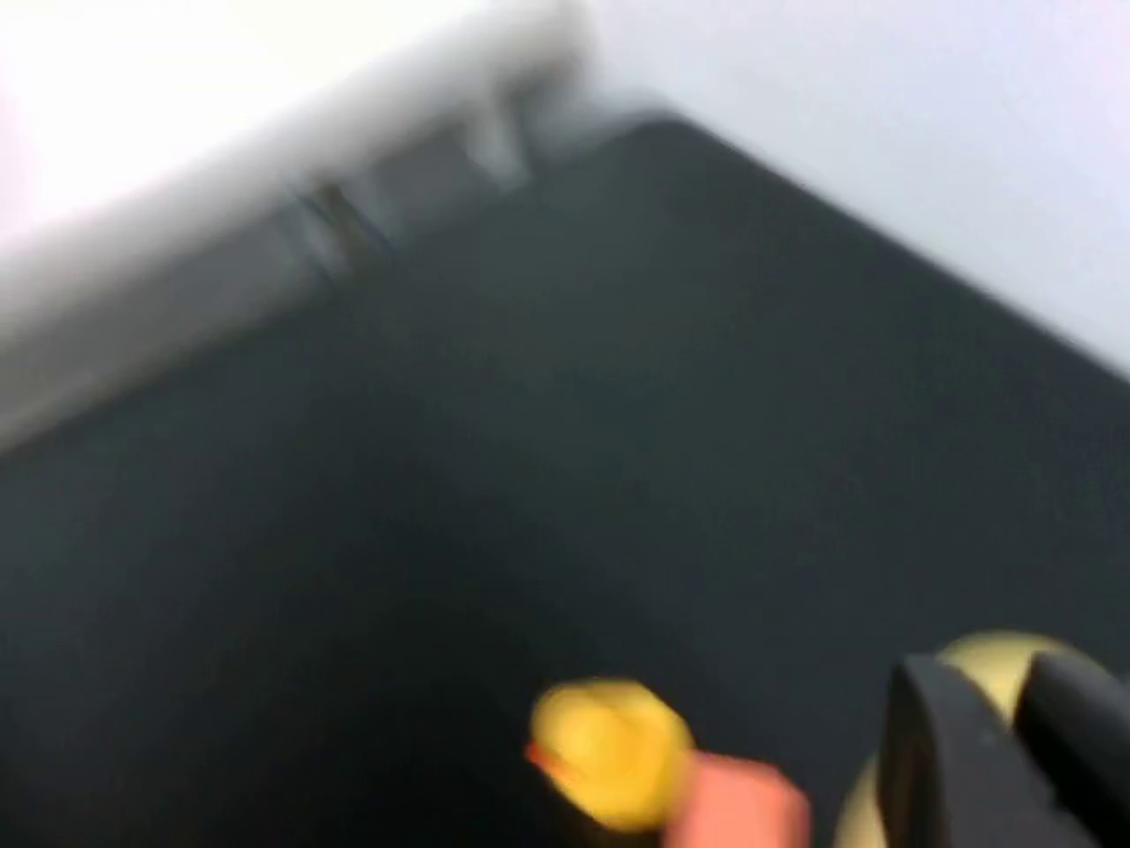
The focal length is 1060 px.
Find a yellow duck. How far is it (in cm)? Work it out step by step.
Pixel: (613, 749)
Edge pixels: (542, 696), (678, 798)
Size in pixels = sqrt((678 - 542)^2 + (798 - 696)^2) = 170 px
True size: about 6.5 cm
Distance from the camera = focal length * true size / size in pixels = 1060 * 6.5 / 170 = 40.5 cm
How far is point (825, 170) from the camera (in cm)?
59.4
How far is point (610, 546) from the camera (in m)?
0.46
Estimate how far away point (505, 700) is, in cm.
42.0
